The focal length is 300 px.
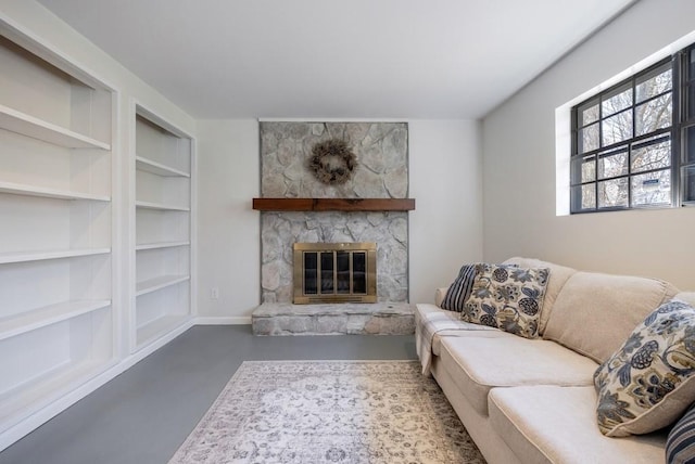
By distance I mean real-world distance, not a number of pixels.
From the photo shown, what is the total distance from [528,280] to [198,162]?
355 cm

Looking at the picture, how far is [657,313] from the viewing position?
3.76ft

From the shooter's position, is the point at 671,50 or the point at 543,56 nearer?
the point at 671,50

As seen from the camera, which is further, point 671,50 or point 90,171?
point 90,171

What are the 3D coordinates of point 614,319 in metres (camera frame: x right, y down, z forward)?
(1.30, 0.43, 1.47)

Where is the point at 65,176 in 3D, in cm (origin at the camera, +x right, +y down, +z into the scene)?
(-205, -41, 220)

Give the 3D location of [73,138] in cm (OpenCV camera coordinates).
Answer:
(-179, -61, 197)

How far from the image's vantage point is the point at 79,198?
212 cm

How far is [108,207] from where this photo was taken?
227cm

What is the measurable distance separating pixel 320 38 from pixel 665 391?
243 centimetres

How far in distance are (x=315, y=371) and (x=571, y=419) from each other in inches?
66.8

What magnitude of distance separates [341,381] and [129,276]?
6.12ft

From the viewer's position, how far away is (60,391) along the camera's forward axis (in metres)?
1.86

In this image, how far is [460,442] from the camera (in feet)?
5.13

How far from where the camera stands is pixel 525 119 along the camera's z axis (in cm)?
284

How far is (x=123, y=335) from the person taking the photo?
2.38 m

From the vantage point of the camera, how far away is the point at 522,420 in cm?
107

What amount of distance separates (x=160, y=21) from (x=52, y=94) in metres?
0.96

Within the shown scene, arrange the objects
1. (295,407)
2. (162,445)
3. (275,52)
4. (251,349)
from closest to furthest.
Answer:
(162,445)
(295,407)
(275,52)
(251,349)

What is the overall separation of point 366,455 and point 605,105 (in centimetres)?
272

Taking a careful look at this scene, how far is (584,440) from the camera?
95 cm

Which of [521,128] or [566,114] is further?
[521,128]

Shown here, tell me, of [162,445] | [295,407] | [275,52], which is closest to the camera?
[162,445]
